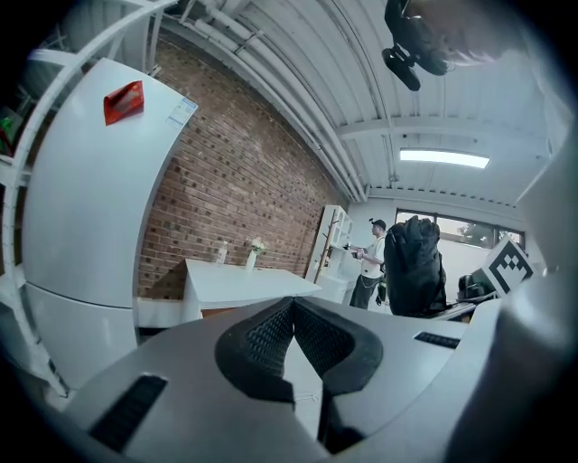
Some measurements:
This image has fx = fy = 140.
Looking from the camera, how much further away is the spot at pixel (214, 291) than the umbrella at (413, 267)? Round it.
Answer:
Close to 51 cm.
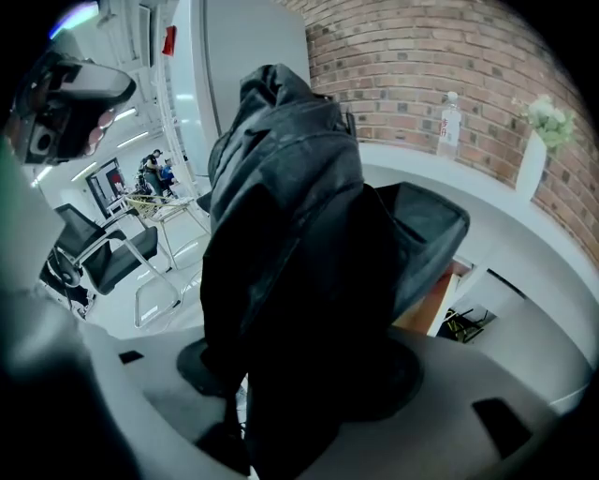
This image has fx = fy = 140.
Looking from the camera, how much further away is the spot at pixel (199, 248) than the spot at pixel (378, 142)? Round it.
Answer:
Close to 67 cm.
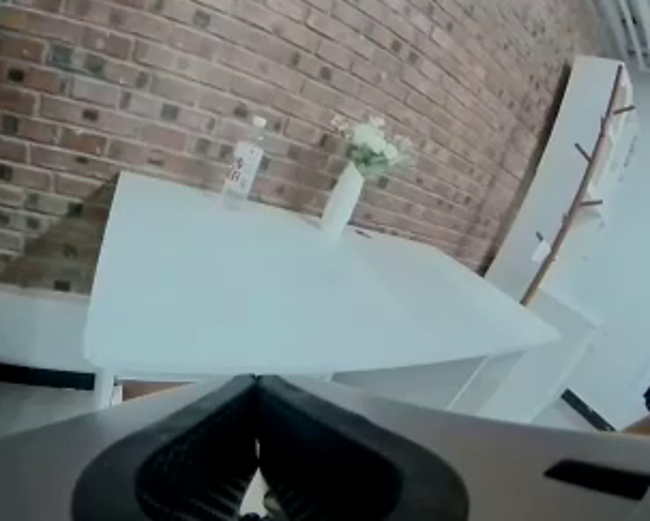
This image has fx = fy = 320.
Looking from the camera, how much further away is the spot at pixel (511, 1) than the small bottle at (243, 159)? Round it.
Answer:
Close to 34 cm.
